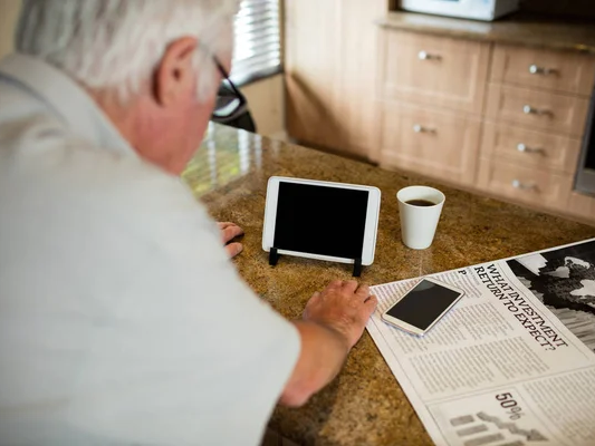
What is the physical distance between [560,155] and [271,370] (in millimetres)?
2435

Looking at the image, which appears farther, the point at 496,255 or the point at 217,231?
the point at 496,255

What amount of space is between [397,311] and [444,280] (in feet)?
0.45

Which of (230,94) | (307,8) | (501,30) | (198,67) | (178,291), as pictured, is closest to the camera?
(178,291)

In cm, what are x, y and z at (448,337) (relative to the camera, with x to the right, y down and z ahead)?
(24, 18, 99)

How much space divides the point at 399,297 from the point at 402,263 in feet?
0.38

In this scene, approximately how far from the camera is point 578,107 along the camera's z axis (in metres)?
2.65

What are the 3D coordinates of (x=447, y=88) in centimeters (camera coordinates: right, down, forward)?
(72, -65, 301)

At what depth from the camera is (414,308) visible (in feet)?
3.44

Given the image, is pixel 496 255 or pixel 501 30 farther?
pixel 501 30

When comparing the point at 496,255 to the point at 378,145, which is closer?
the point at 496,255

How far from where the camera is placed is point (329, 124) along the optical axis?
12.0 feet

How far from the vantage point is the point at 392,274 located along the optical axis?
3.77ft

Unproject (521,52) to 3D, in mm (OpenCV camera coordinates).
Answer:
(971, -737, 2716)

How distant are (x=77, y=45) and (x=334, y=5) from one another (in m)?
2.82

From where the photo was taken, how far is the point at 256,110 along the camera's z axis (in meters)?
3.66

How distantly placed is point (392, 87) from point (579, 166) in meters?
0.99

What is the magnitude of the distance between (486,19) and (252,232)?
7.01 ft

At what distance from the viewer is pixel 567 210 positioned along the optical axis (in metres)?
2.89

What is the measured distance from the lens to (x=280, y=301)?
42.9 inches

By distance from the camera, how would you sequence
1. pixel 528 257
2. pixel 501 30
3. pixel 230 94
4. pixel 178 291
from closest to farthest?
1. pixel 178 291
2. pixel 528 257
3. pixel 230 94
4. pixel 501 30

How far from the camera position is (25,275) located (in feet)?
2.09

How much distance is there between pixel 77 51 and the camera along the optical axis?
2.32 ft
